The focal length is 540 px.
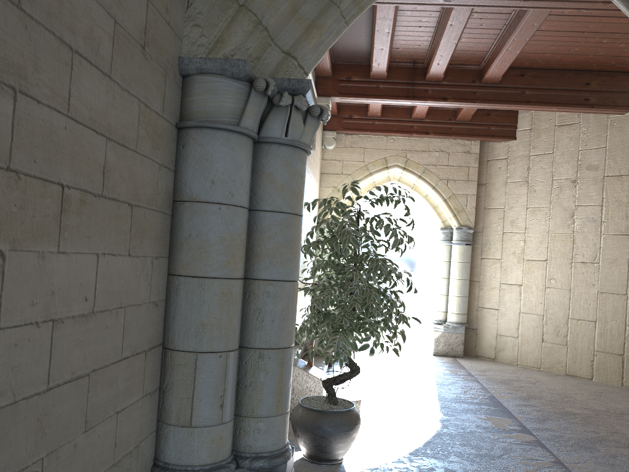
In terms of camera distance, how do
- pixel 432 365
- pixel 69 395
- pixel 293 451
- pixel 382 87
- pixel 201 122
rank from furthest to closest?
pixel 432 365, pixel 382 87, pixel 293 451, pixel 201 122, pixel 69 395

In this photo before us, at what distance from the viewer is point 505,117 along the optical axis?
7.19 metres

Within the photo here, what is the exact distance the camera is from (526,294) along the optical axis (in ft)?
22.8

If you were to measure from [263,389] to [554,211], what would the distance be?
5.92m

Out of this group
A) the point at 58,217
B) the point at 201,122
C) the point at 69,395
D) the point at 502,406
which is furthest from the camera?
the point at 502,406

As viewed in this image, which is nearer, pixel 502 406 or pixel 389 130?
pixel 502 406

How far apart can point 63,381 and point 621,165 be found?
6575 mm

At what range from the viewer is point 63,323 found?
1131mm

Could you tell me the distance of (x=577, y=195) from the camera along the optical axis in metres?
6.53

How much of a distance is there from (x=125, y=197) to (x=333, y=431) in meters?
2.01

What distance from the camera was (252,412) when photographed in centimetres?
183

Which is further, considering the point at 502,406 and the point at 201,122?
the point at 502,406

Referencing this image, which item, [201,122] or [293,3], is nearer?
[201,122]

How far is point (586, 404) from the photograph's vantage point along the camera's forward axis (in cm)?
502

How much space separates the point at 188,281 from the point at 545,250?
239 inches

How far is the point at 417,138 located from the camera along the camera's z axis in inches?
292

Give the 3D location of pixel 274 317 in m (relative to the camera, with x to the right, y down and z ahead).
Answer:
(-0.13, 0.19, 1.84)

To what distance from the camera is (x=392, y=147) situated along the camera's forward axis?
7438mm

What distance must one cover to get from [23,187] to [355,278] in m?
2.05

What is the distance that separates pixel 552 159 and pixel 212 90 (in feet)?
20.1

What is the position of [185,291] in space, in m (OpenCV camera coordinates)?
(-0.40, 0.09, 1.68)

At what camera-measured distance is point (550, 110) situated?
581 centimetres

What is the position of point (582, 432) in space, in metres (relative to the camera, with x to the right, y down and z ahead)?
(2.00, 1.28, 4.07)
